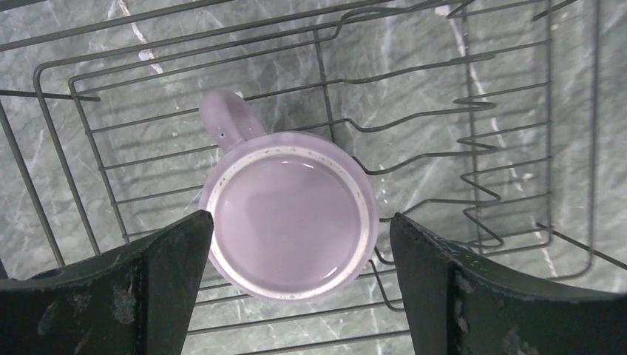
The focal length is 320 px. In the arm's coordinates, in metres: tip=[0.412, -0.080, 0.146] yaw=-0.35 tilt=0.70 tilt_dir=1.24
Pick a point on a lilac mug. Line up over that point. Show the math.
Lilac mug: at (288, 197)
Where the gripper would land: (302, 203)
Gap right in the picture ≈ -0.007 m
Gap up in the picture ≈ 0.003 m
Picture right, in the arm's axes = (cos(yaw), sin(yaw)) = (cos(-0.35), sin(-0.35)) = (0.939, -0.343)
Picture up, in the arm's axes = (-sin(yaw), cos(yaw)) = (0.343, 0.939)
Move = gap right × picture right + gap up × picture up = -0.007 × (0.939, -0.343) + 0.003 × (0.343, 0.939) = (-0.006, 0.005) m
Target = tip + move = (0.412, -0.080) + (-0.006, 0.005) = (0.406, -0.075) m
Length of the move = √((-0.006)² + 0.005²) = 0.008 m
Lined up already (within 0.02 m)? 0.008 < 0.02, so yes
